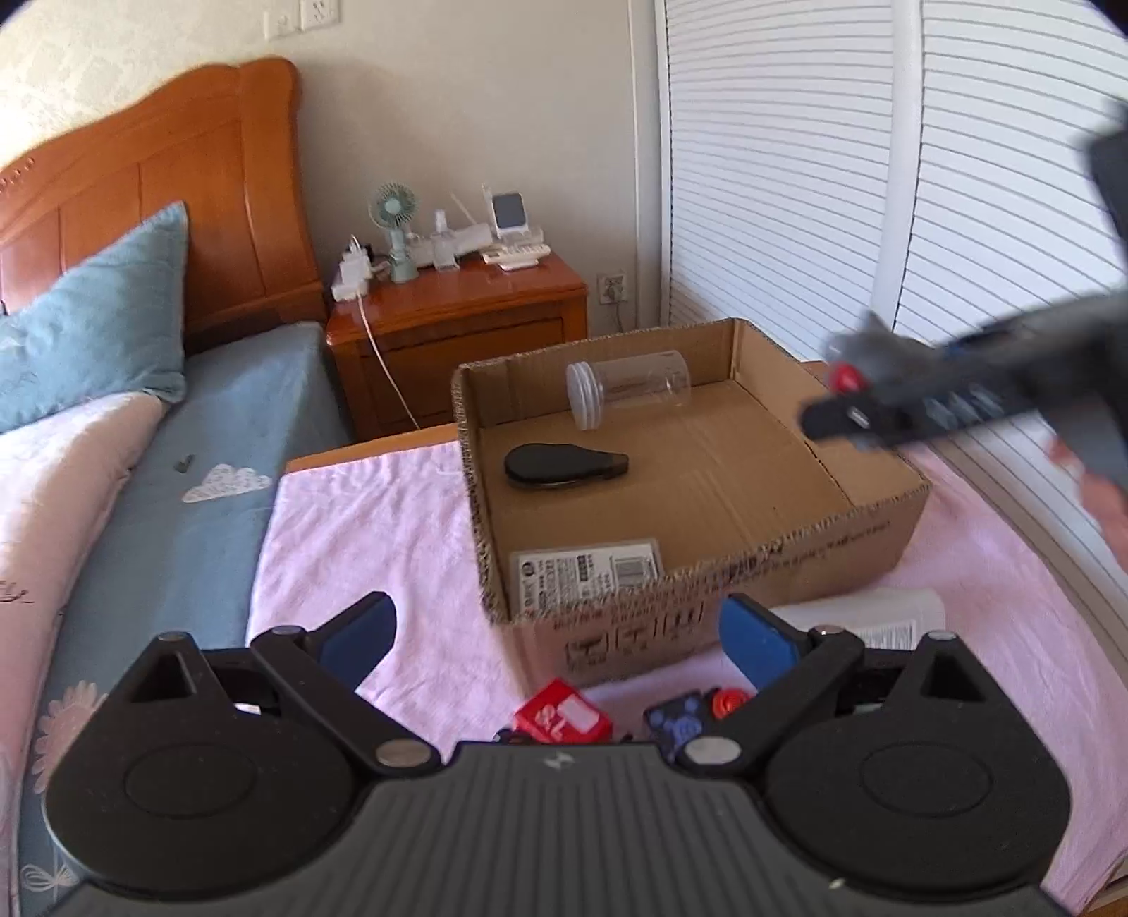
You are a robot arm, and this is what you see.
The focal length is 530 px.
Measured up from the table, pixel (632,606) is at 6.7 centimeters.
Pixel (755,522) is 1.5 centimeters above the table.
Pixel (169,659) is 19.0 centimeters above the table.
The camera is 25.6 centimeters above the table.
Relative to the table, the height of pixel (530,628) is 7.1 centimeters.
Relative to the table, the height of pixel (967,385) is 19.4 centimeters.
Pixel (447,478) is 0.0 centimeters above the table.
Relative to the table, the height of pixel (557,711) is 3.6 centimeters.
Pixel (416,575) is 0.0 centimeters above the table.
